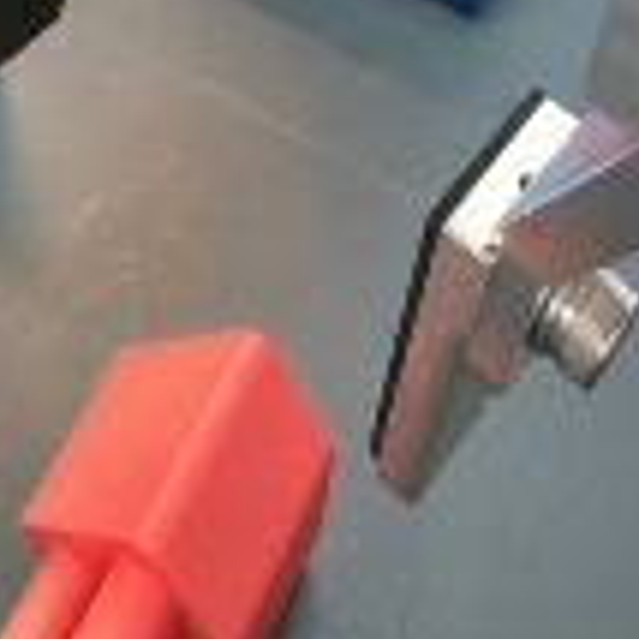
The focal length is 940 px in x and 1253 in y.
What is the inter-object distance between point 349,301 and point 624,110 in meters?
0.160

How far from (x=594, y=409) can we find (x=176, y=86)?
0.140 metres

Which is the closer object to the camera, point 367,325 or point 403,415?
point 403,415

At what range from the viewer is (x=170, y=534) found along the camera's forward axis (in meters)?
0.163

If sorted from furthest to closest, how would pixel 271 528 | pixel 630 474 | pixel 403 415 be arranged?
pixel 630 474, pixel 271 528, pixel 403 415

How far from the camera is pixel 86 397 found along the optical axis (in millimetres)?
236

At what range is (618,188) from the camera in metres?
0.103

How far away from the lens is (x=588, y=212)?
106 mm

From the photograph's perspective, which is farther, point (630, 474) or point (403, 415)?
point (630, 474)

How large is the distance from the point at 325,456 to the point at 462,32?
0.163m

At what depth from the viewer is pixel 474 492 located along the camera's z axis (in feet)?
0.783

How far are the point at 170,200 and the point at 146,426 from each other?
0.096 meters

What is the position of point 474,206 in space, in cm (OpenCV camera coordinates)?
(1.8, -1.0, 11.6)

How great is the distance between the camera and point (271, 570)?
17.9cm

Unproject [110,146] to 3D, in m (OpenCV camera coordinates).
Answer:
(-0.063, -0.039, 0.277)

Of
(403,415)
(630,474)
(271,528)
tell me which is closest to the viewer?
(403,415)

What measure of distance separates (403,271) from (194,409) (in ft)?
0.348

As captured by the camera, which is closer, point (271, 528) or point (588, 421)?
point (271, 528)

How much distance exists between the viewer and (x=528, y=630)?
0.224 m

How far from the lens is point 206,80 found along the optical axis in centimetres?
29.4

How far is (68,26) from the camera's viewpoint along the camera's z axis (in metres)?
0.299

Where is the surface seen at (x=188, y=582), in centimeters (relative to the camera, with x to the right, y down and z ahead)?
(-2.4, 3.5, 16.5)

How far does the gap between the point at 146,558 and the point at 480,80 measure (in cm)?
18.9
